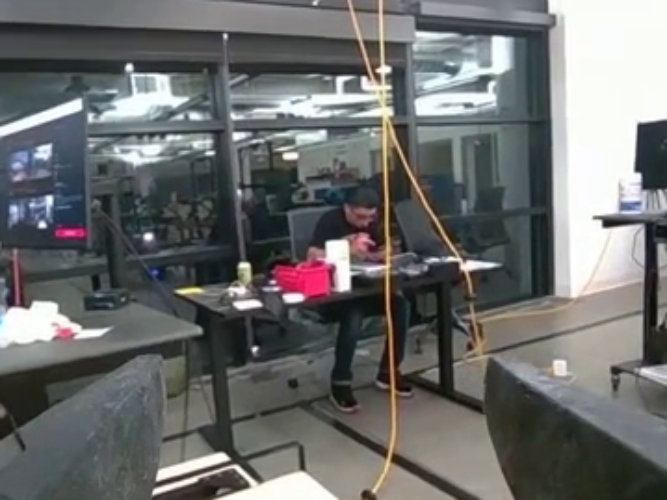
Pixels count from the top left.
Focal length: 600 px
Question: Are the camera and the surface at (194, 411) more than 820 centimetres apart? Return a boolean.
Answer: False

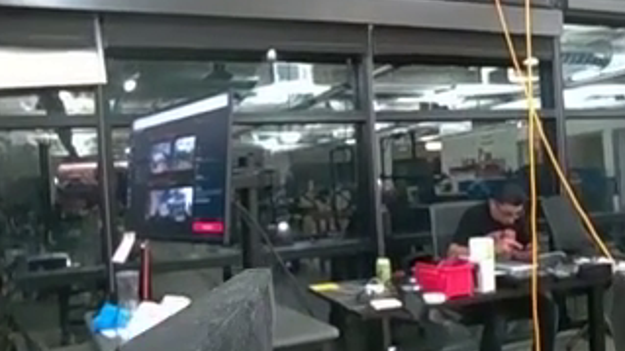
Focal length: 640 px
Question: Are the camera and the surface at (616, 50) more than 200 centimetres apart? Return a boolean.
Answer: True

